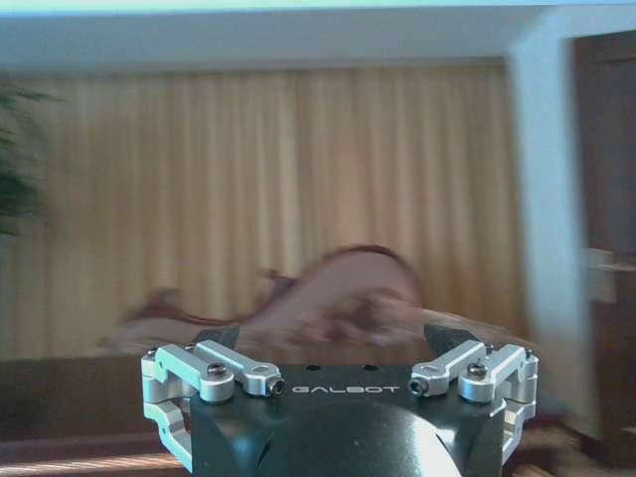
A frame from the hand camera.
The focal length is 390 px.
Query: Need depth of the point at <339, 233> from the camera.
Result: Approx. 2.70 meters.
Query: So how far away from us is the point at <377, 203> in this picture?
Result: Approx. 2.71 meters.
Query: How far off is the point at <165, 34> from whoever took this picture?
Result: Approx. 2.12 meters.
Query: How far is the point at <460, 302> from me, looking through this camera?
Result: Approx. 2.67 meters.
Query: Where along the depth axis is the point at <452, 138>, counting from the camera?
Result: Approx. 2.75 meters.
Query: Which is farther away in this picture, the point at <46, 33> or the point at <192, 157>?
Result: The point at <192, 157>.
